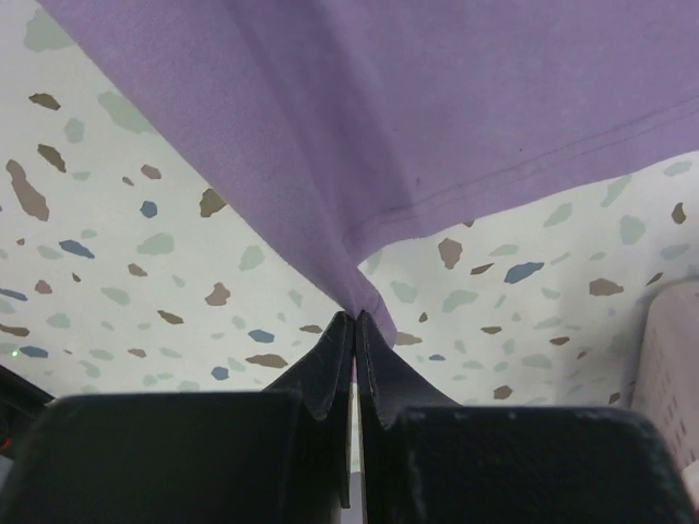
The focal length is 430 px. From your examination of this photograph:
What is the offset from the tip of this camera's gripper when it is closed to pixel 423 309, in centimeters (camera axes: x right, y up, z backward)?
(3.9, -0.6, -10.2)

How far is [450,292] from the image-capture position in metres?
0.242

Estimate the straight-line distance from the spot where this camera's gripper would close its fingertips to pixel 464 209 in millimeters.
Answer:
86

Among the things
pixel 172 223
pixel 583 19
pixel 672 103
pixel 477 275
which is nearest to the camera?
pixel 583 19

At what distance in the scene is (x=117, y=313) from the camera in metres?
0.247

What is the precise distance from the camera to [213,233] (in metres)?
0.209

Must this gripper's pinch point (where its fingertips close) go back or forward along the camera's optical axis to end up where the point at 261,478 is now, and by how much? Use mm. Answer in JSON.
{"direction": "back", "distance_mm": 117}

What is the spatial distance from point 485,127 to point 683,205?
0.113 metres

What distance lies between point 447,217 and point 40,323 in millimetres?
240

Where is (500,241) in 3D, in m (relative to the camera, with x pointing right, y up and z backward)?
(0.072, 0.014, -0.218)

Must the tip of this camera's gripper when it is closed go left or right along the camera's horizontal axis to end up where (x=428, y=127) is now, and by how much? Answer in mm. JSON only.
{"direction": "right", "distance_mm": 30}

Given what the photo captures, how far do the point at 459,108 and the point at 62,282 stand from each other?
0.719 feet

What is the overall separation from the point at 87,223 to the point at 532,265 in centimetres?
22.5

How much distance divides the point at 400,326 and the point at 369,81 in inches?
5.78

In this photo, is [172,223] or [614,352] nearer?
[172,223]

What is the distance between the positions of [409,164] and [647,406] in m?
0.221

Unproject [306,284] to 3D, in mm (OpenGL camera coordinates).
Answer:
(-28, -8, -236)

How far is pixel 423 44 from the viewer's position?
0.504 feet

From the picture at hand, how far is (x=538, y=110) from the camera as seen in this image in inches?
6.74

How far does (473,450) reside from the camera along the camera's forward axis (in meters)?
0.032

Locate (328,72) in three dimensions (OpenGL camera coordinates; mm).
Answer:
(-11, 73, -159)

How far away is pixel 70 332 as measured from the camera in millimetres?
256

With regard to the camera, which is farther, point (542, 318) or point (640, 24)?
point (542, 318)

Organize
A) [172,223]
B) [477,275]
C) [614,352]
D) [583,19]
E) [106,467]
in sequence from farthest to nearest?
[614,352], [477,275], [172,223], [583,19], [106,467]

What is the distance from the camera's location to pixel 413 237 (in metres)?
0.211

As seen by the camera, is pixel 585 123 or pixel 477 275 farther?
pixel 477 275

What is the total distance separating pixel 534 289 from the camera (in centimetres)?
24.3
